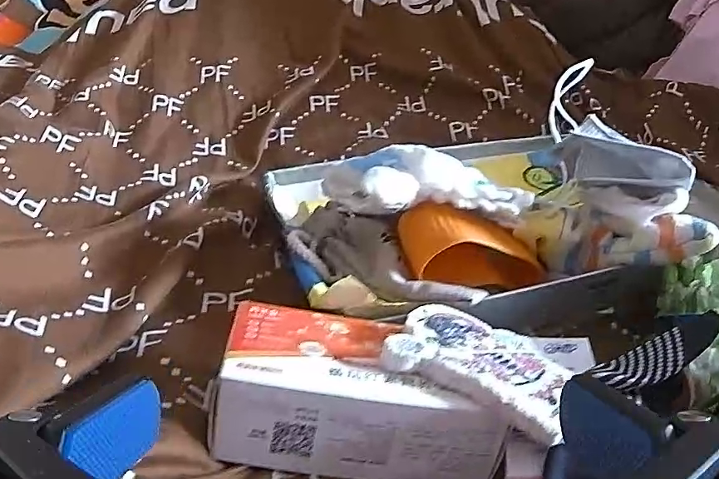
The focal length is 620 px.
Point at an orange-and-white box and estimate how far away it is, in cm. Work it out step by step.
Location: (303, 398)
Edges: (216, 378), (502, 421)
Size in the image = sqrt((502 - 216)^2 + (421 - 378)^2) = 289 px
True size ≈ 12.3 cm
Depth = focal length * true size / size in the image = 620 * 12.3 / 289 = 26.4 cm
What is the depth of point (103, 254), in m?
0.374
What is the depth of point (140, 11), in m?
0.728
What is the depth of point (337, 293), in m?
0.327
